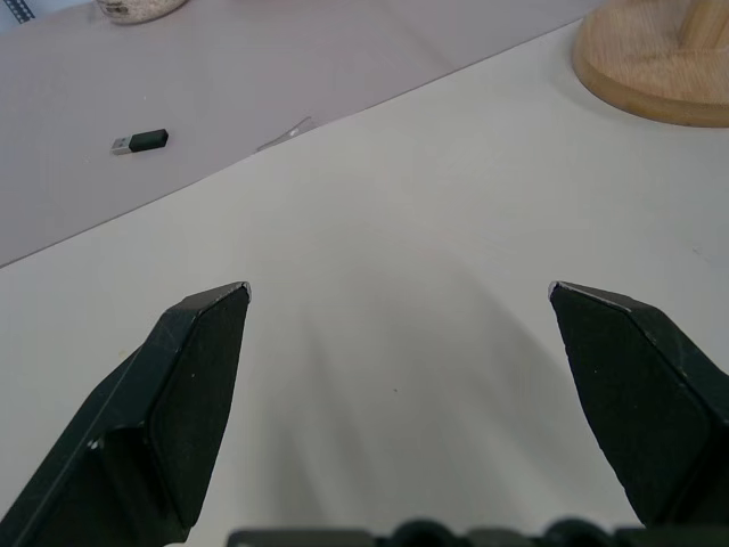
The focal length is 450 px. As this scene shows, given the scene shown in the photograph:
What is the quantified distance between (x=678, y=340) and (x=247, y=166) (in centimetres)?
22.9

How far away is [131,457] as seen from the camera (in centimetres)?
5.9

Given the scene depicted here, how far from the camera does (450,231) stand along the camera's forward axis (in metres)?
0.20

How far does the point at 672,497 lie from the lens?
66 mm

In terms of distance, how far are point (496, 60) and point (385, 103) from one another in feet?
0.26

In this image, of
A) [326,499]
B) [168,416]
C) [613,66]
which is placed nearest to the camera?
[168,416]

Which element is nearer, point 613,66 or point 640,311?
point 640,311

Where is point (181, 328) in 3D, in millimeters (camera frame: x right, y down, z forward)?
(-29, 8, 72)

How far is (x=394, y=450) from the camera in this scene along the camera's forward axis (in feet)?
0.48

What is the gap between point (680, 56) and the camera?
237 mm

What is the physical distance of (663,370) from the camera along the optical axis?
67 millimetres

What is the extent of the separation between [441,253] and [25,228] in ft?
0.78

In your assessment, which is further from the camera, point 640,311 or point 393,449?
point 393,449

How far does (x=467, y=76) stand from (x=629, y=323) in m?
0.24

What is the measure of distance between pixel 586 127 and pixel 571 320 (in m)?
0.18

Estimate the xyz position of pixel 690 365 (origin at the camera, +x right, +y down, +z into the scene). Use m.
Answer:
(0.048, 0.013, 0.065)

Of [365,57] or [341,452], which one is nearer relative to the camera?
[341,452]

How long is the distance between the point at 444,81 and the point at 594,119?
9.1 centimetres

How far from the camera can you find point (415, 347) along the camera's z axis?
16.8cm

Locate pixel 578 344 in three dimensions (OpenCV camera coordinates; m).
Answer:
(0.044, 0.014, 0.091)

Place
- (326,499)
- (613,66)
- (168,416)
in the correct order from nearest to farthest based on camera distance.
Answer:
(168,416)
(326,499)
(613,66)

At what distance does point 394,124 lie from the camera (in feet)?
0.84

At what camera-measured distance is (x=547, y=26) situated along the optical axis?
0.30m
